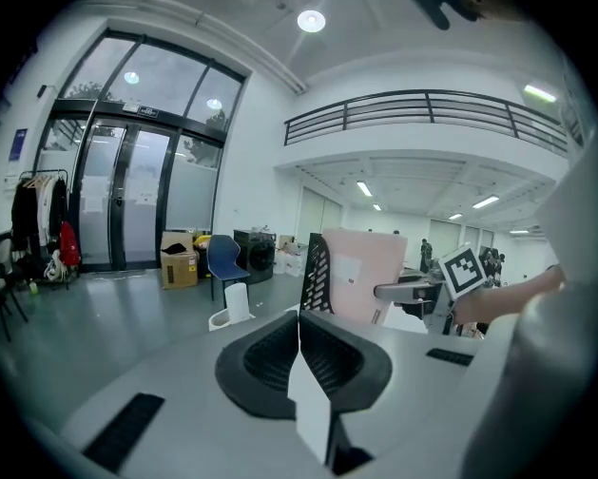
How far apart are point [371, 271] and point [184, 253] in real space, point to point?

2.33m

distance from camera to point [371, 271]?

0.26m

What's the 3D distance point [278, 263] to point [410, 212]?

6.09m

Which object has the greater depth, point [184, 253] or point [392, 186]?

Point [392, 186]

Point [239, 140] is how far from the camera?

2.44m

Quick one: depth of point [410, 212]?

5.36m

